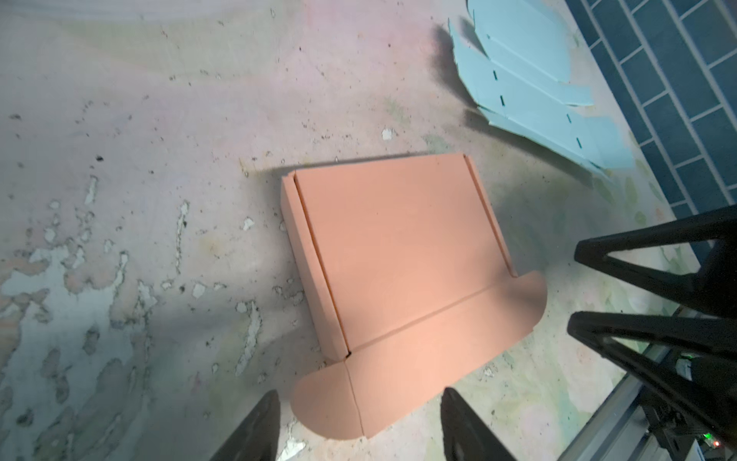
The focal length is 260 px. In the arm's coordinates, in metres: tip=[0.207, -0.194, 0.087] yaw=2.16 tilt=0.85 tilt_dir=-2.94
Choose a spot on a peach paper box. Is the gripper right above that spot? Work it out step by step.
Peach paper box: pixel (420, 301)
Spot straight below the gripper: (323, 385)
Offset right in the image ≈ 0.059 m
Offset up in the image ≈ 0.040 m
Image right, in the arm's axes = (cos(yaw), sin(yaw)) = (cos(2.16), sin(2.16)) = (-0.556, 0.831)
Image up, in the arm's axes = (-sin(yaw), cos(yaw)) = (-0.831, -0.556)
Move = offset right × image right + offset up × image up = 0.059 × (-0.556, 0.831) + 0.040 × (-0.831, -0.556) = (-0.066, 0.027) m
Target = tip + move = (0.207, -0.194) + (-0.066, 0.027) = (0.141, -0.167) m
Length of the move = √((-0.066)² + 0.027²) = 0.071 m
Lined up (within 0.02 m)? 0.071 ≥ 0.02, so no
